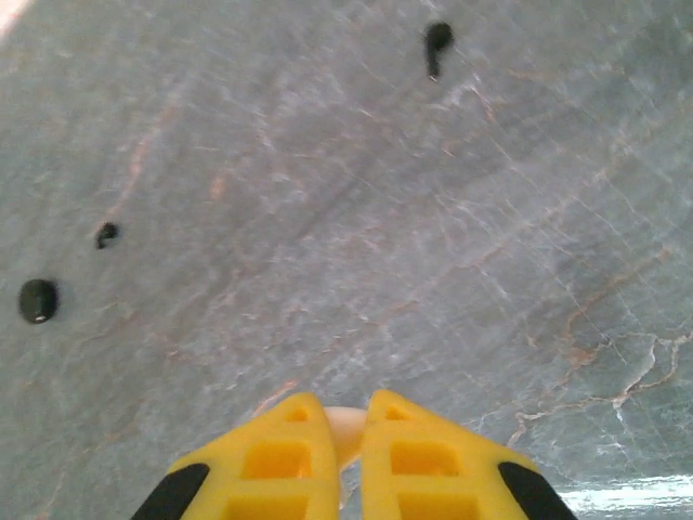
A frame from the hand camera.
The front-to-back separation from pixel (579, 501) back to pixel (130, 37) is 19.5 cm.
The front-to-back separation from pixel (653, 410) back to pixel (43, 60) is 28.7 cm.
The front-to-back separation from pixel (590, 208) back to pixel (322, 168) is 8.0 cm.
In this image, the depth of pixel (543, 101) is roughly 23.2 cm.
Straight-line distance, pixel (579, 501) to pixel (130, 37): 51.9 cm.
